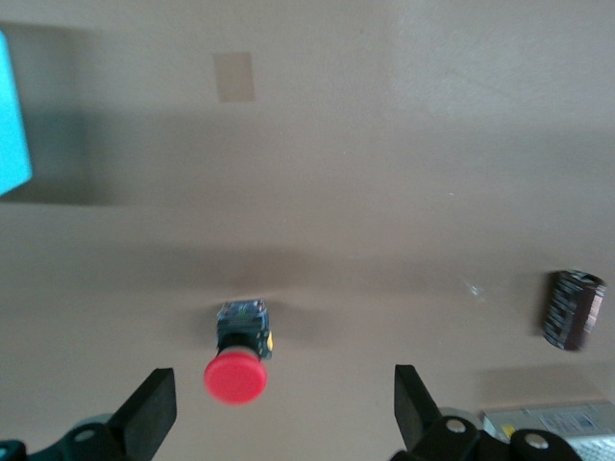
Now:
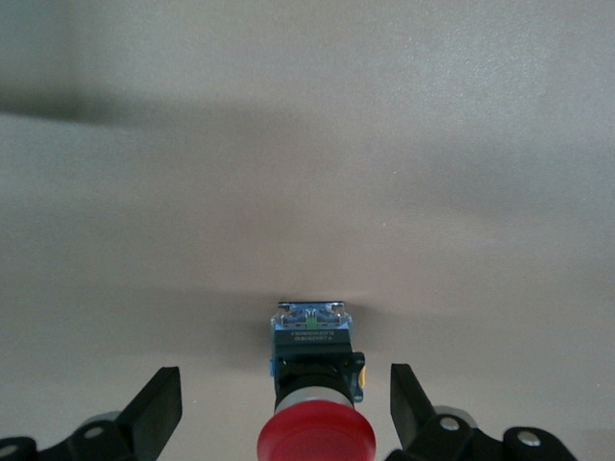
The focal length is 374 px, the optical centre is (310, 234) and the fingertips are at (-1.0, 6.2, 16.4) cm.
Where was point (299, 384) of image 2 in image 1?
[231, 346]
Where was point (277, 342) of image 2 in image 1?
[221, 325]
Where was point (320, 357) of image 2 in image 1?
[246, 332]
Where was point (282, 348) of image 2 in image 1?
[224, 328]
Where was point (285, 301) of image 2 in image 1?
[228, 300]
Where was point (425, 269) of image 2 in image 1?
[313, 276]
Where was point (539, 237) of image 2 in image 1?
[380, 251]
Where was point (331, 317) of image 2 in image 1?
[254, 310]
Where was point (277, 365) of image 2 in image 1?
[221, 339]
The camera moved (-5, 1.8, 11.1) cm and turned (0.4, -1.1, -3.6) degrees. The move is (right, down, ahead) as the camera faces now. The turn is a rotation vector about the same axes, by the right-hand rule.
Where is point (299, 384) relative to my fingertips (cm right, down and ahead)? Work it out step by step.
Same point in image 1: (231, 346)
Lens distortion: small
With the camera's turn undone = (231, 346) rotated by (-0.4, 1.1, 3.6) degrees = (231, 343)
Parallax in x = 231 - 299 = -68 px
Pixels from centre = 231 - 310 = -79 px
Depth = (focal length * move right - pixels from centre * move ahead) / parallax = (374 * (-5) - (-79) * 11.1) / (-68) = (-1870 - (-876.9)) / (-68) = -993.1 / (-68) = 14.6 cm
Right of the camera = (x - centre x) * depth / focal length = (299 - 310) * 14.6 / 374 = -0.4 cm
Down from the camera = (y - centre y) * depth / focal length = (384 - 234) * 14.6 / 374 = 5.9 cm
Offset = (right, down, depth) - fingertips = (-0.4, 5.9, 14.6) - (-1.0, 6.2, 16.4) = (0.6, -0.3, -1.8) cm
Between the fingers? yes
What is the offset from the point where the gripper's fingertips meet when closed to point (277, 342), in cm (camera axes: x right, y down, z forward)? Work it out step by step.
Same point in image 1: (221, 325)
Lens distortion: small
With the camera's turn undone = (221, 325) rotated by (-0.4, 1.1, 3.6) degrees = (223, 322)
Parallax in x = 223 - 277 = -54 px
Pixels from centre = 223 - 310 = -87 px
Depth = (focal length * move right - pixels from centre * move ahead) / parallax = (374 * (-5) - (-87) * 11.1) / (-54) = (-1870 - (-965.7)) / (-54) = -904.3 / (-54) = 16.7 cm
Right of the camera = (x - centre x) * depth / focal length = (277 - 310) * 16.7 / 374 = -1.5 cm
Down from the camera = (y - centre y) * depth / focal length = (342 - 234) * 16.7 / 374 = 4.8 cm
Offset = (right, down, depth) - fingertips = (-1.5, 4.8, 16.7) - (-1.0, 6.2, 16.4) = (-0.5, -1.4, 0.3) cm
Between the fingers? maybe
